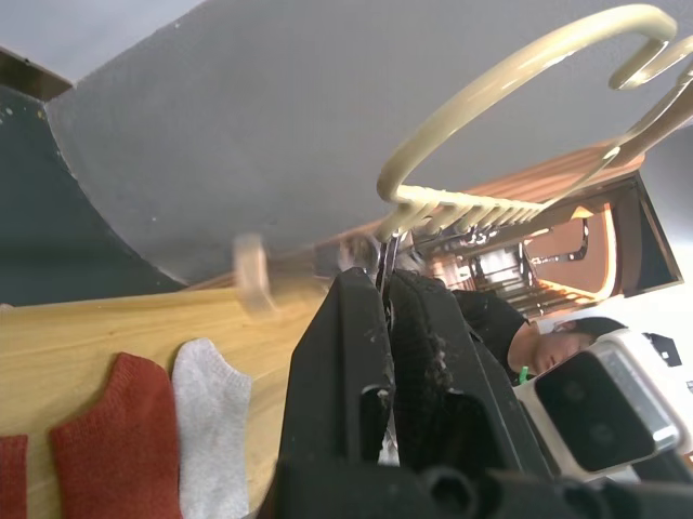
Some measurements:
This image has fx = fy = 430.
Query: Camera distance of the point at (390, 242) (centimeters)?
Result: About 10.8 centimeters from the camera.
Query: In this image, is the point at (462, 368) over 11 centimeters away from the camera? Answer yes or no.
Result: no
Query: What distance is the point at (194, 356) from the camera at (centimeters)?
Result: I'd estimate 35.4 centimeters.
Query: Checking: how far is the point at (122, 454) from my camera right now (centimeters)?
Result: Around 27.1 centimeters.
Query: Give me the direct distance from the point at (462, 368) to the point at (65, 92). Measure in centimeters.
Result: Around 132.5 centimeters, point to point.
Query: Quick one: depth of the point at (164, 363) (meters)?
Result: Estimated at 0.330 meters.
